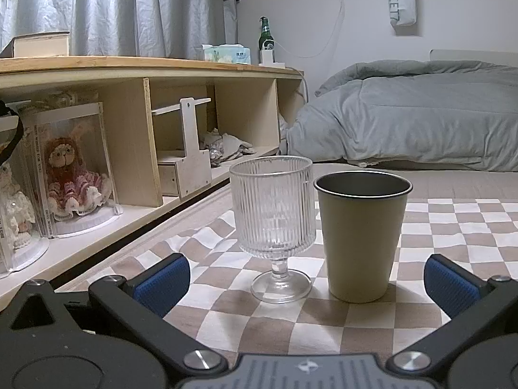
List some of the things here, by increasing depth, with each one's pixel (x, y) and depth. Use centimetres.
1. beige metal cup: [362, 212], 27.1 cm
2. plush doll: [73, 188], 54.2 cm
3. clear cylindrical display box: [68, 157], 56.5 cm
4. tissue pack: [235, 54], 117.1 cm
5. green glass bottle: [266, 41], 149.8 cm

